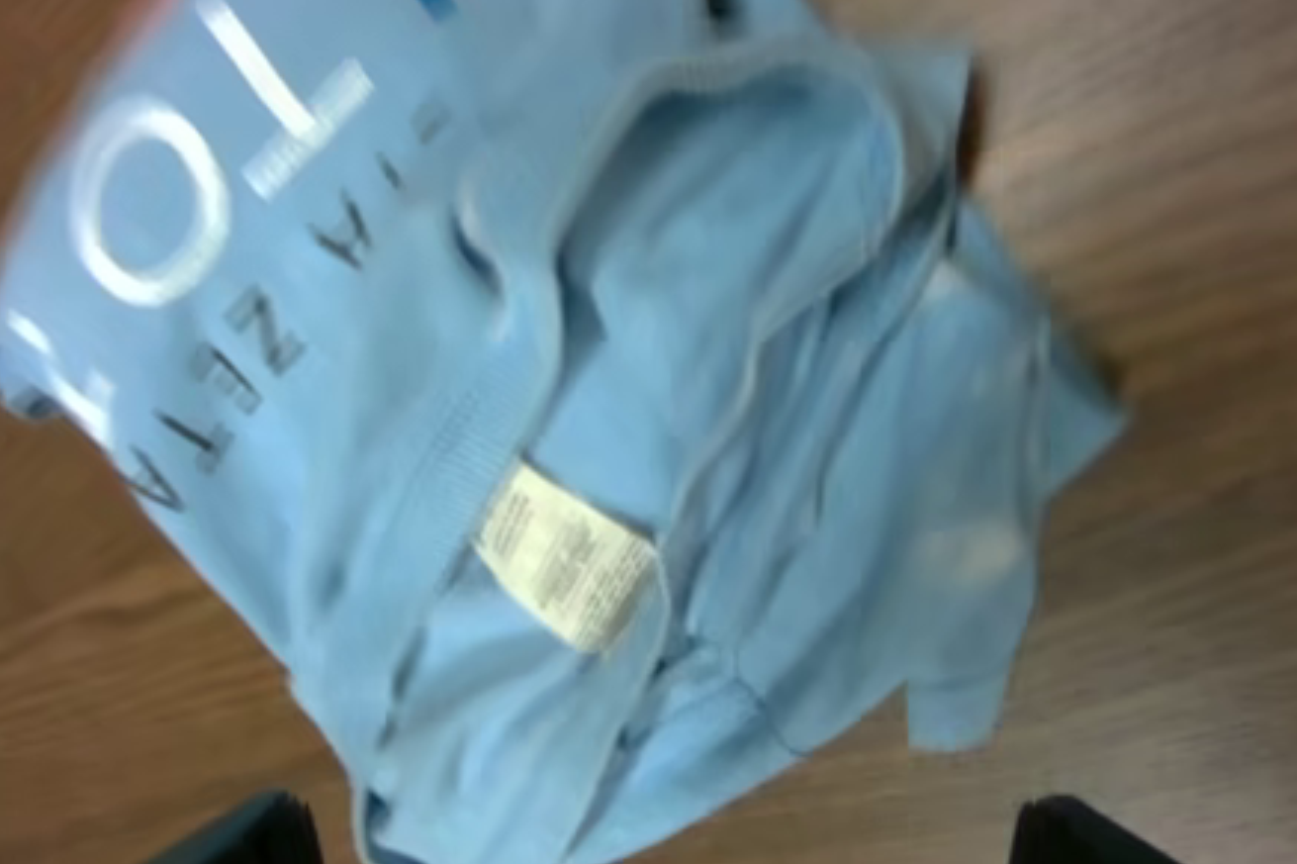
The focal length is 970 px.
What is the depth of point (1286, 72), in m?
0.159
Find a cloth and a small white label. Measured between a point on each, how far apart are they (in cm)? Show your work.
Cloth: pixel (601, 256), depth ≈ 17.2 cm
Small white label: pixel (568, 559), depth ≈ 18.2 cm
Difference in the image plane ≈ 5.5 cm
Depth difference = 18.2 - 17.2 = 1.0 cm
Straight-line distance = sqrt(difference in the image plane^2 + depth difference^2) = sqrt(5.5^2 + 1.0^2) = 5.6 cm
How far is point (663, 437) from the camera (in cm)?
17.4
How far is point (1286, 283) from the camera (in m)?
0.167
